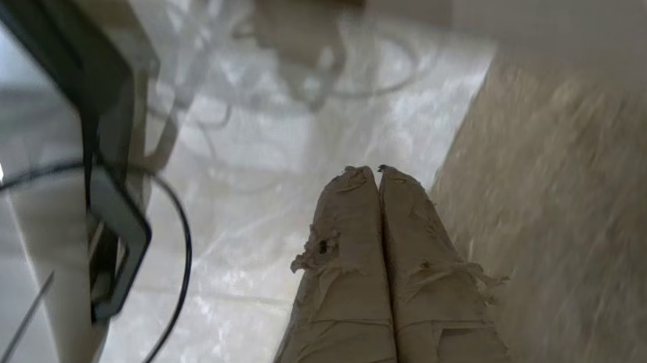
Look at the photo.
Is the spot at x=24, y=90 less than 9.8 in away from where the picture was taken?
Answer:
Nope
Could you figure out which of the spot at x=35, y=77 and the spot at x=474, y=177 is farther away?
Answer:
The spot at x=474, y=177
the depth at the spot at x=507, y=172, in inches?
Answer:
21.3 in
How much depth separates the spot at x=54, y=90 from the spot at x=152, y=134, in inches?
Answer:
8.5 in
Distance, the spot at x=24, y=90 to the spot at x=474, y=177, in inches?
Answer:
18.1 in
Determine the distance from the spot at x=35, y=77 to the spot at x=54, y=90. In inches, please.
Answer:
0.7 in
